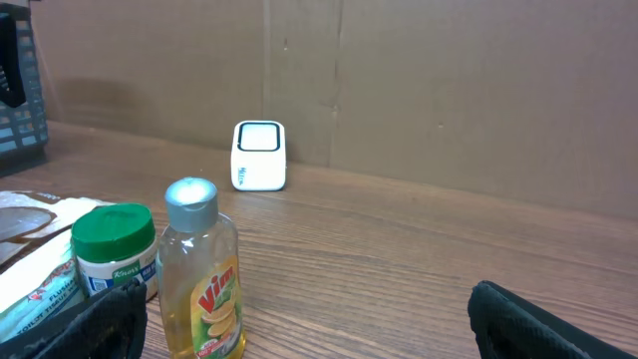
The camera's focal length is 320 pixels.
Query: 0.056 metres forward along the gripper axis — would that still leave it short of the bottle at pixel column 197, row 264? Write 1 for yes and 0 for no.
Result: 1
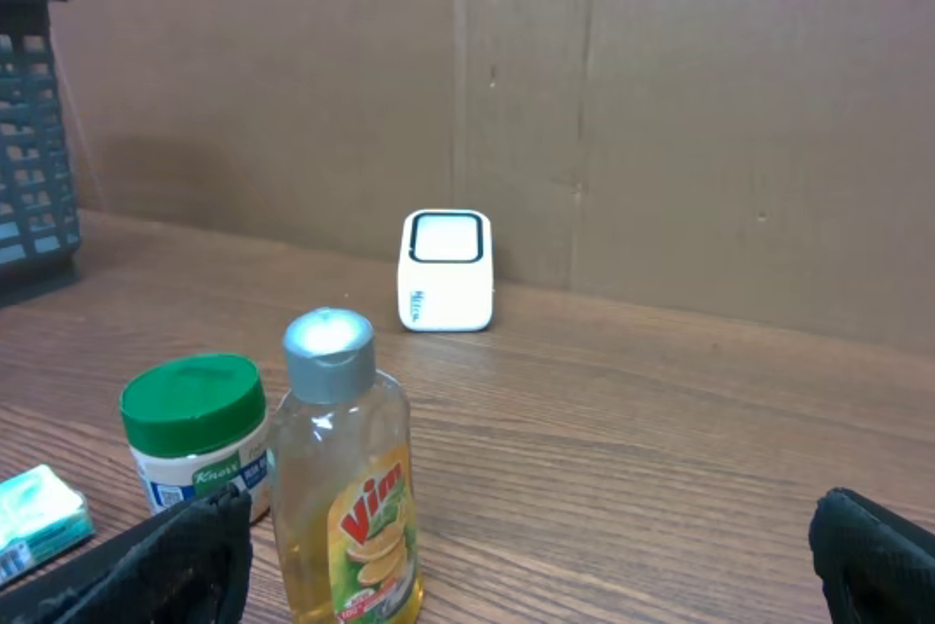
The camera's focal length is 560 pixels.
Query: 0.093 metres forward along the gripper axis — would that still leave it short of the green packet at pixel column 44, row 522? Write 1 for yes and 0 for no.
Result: 1
